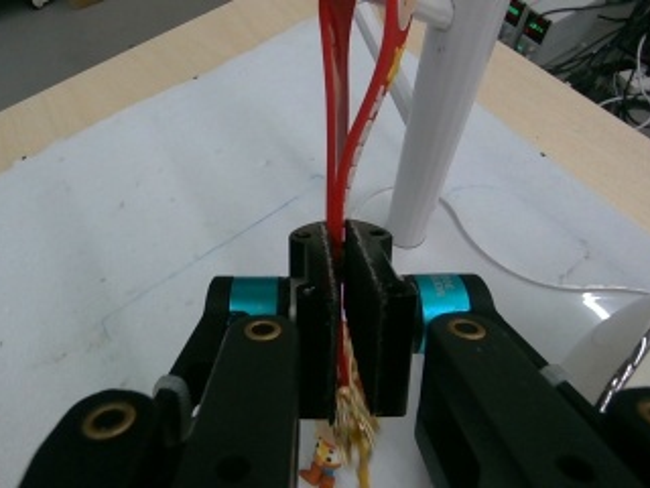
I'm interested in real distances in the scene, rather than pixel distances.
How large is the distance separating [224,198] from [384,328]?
7.67 inches

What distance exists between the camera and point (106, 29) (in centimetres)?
139.1

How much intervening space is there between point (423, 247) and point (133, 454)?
7.50 inches

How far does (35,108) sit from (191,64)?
0.126 metres

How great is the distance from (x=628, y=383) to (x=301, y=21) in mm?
334

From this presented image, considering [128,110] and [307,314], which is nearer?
[307,314]

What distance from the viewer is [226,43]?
1.149 ft

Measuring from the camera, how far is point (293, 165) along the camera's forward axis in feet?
0.880

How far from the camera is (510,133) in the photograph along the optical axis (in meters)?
0.273

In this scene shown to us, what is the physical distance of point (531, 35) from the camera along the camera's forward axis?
112.1 centimetres

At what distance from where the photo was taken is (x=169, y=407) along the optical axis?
0.059 meters

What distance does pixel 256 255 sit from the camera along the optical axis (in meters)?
0.238

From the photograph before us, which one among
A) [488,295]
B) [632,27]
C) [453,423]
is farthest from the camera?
[632,27]

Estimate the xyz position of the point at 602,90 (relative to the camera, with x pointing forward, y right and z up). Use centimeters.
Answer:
(113.7, 67.9, 37.8)

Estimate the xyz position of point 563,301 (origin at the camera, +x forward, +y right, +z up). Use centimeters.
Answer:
(20.5, 10.6, -2.6)

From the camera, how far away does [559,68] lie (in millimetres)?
1195

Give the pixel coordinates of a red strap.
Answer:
(336, 149)

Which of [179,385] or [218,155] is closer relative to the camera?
[179,385]
